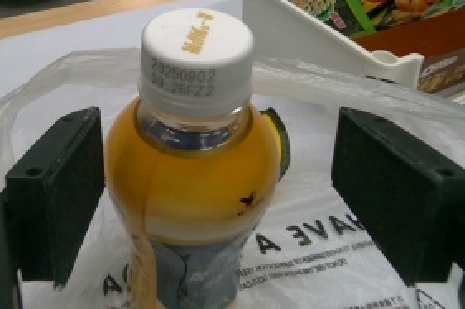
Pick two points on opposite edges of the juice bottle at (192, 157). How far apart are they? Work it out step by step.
Real size ≈ 4.6 cm
Edges: (105, 161), (278, 155)
Size in the image = √((278 − 105)² + (161 − 155)²) = 173 px
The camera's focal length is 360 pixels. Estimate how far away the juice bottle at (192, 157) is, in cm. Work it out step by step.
Distance = focal length × real size ÷ size in the image = 360 × 4.6 ÷ 173 = 9.6 cm
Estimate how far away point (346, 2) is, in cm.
37.3
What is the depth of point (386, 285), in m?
0.21
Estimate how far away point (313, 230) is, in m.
0.23
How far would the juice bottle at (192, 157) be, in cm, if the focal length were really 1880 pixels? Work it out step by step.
Distance = focal length × real size ÷ size in the image = 1880 × 4.6 ÷ 173 = 50.0 cm
